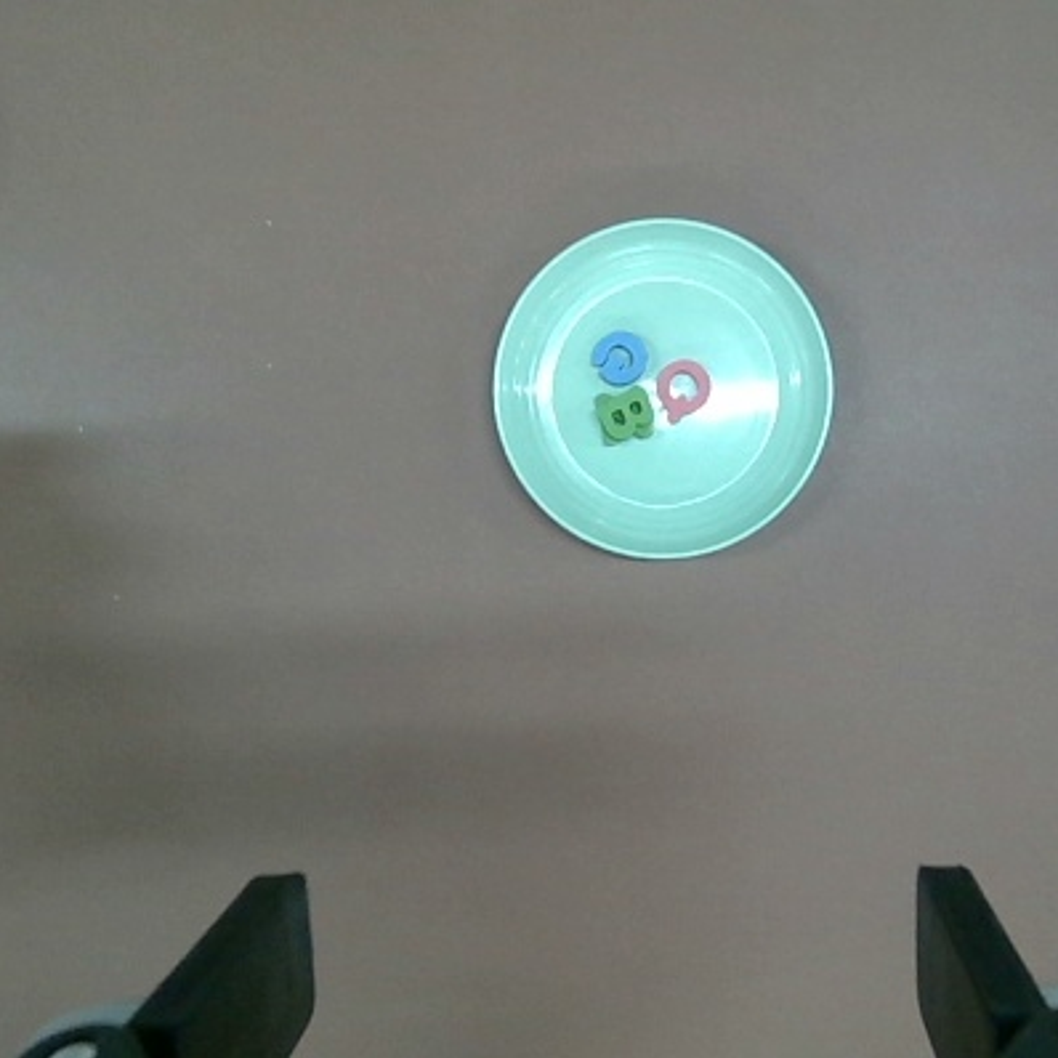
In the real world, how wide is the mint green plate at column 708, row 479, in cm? Somewhere near 19.6 cm.
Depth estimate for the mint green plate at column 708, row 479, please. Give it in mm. Depth: 618 mm.
